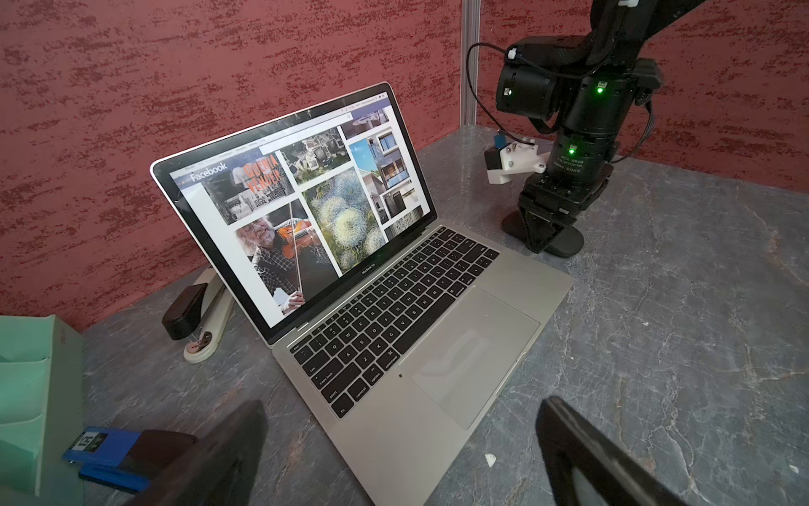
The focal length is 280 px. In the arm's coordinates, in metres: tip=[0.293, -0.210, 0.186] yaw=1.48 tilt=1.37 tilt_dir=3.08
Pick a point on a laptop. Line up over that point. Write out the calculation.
Laptop: at (397, 311)
Going straight down, the gripper lands: below the picture
Gap right in the picture ~ -0.025 m
Gap up in the picture ~ 0.183 m
Picture right, in the arm's axes = (cos(yaw), sin(yaw)) = (cos(1.48), sin(1.48)) = (0.091, 0.996)
Picture up, in the arm's axes = (-sin(yaw), cos(yaw)) = (-0.996, 0.091)
Move = gap right * picture right + gap up * picture up = -0.025 * (0.091, 0.996) + 0.183 * (-0.996, 0.091) = (-0.185, -0.008) m
Target = tip + move = (0.293, -0.210) + (-0.185, -0.008) = (0.108, -0.218) m
Length of the move = sqrt((-0.185)**2 + (-0.008)**2) = 0.185 m
Lined up already (within 0.02 m)? 0.185 >= 0.02, so no
